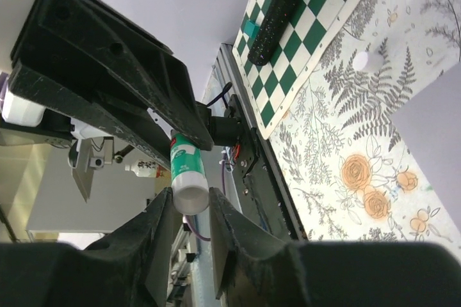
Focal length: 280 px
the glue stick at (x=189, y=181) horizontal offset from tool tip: Left by 1 millimetre
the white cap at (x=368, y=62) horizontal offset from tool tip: Right by 177 millimetres
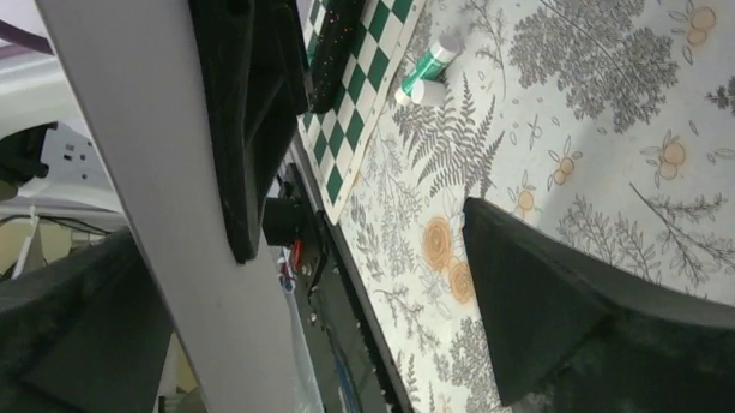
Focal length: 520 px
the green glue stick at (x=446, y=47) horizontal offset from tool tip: Right by 88 millimetres
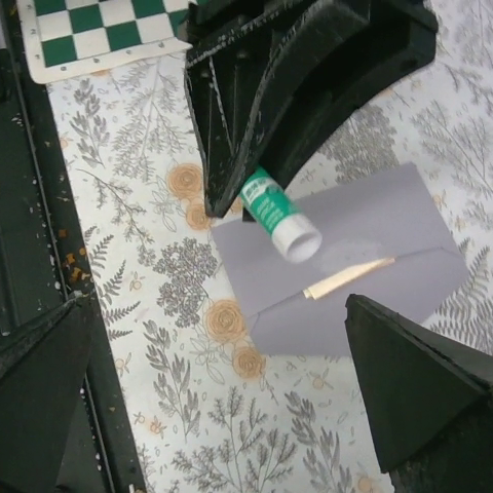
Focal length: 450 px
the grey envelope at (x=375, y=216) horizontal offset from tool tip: Right by 153 millimetres
